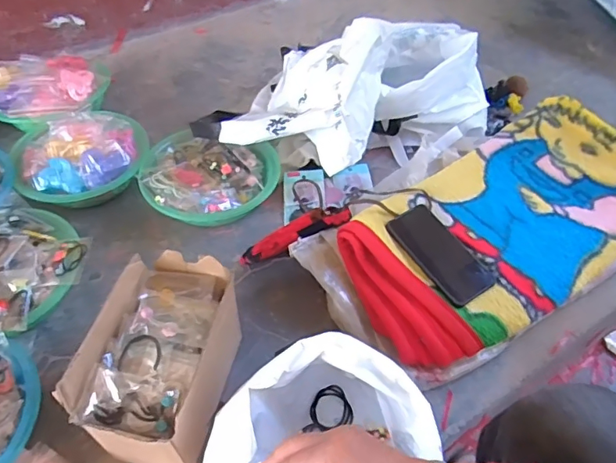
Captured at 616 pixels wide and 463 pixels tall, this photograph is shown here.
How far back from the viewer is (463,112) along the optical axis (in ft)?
3.406

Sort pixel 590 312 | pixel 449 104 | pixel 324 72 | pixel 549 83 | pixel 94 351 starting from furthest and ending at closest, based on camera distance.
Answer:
pixel 549 83 > pixel 449 104 > pixel 324 72 > pixel 590 312 > pixel 94 351

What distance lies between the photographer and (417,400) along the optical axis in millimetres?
571

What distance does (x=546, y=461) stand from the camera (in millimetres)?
395

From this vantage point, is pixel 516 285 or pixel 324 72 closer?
pixel 516 285

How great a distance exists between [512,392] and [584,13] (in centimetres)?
115.0

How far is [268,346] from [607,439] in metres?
0.456

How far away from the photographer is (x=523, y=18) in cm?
146.5

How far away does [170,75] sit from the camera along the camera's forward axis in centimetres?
118.5

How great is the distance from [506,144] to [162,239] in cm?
62.7

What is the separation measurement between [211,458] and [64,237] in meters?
0.447

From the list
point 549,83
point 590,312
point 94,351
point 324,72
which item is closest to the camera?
point 94,351

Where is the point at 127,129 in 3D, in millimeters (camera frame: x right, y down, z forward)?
(-334, -188, 926)

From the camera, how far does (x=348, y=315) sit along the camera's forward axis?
727 millimetres

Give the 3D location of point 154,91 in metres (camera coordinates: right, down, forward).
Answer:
(-0.350, -0.318, 1.143)

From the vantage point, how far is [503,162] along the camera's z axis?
865mm

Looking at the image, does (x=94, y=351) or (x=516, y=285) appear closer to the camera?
(x=94, y=351)

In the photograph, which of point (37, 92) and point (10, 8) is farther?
point (10, 8)

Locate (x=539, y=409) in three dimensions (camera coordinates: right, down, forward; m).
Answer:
(0.190, 0.146, 0.413)

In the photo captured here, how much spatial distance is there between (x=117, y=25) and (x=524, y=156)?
3.366ft

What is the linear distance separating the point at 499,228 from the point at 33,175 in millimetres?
780

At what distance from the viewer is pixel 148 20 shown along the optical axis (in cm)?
130.7

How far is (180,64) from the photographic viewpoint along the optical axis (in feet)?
4.102
